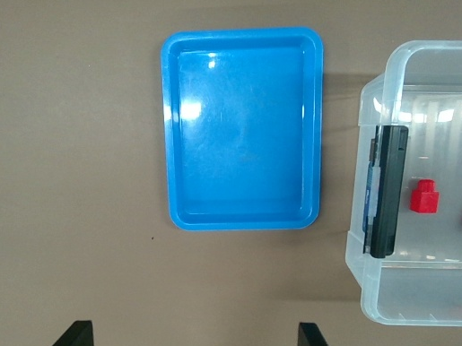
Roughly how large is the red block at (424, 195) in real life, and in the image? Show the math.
Physical size ≈ 5.8 cm
Edge pixels: (424, 179), (424, 212)
Apparent size = 212 − 179 = 33 px
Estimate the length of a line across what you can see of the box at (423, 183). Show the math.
Physical size ≈ 37.7 cm
Edge pixels: (423, 41), (423, 324)
Apparent size = 324 − 41 = 283 px
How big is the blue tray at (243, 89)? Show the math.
Physical size ≈ 33.3 cm
Edge pixels: (241, 29), (247, 229)
Apparent size = √((247 − 241)² + (229 − 29)²) = 200 px
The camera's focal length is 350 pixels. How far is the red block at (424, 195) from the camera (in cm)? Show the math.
Distance from the camera = focal length × physical size / apparent size = 350 × 5.8 / 33 = 61.5 cm
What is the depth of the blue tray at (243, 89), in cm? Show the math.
Distance from the camera = focal length × physical size / apparent size = 350 × 33.3 / 200 = 58.3 cm
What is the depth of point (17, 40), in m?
0.60
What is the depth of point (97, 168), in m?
0.64
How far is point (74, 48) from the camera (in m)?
0.60
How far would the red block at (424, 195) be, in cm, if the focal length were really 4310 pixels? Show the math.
Distance from the camera = focal length × physical size / apparent size = 4310 × 5.8 / 33 = 757.5 cm
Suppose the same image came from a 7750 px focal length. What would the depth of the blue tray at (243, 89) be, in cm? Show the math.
Distance from the camera = focal length × physical size / apparent size = 7750 × 33.3 / 200 = 1290.4 cm
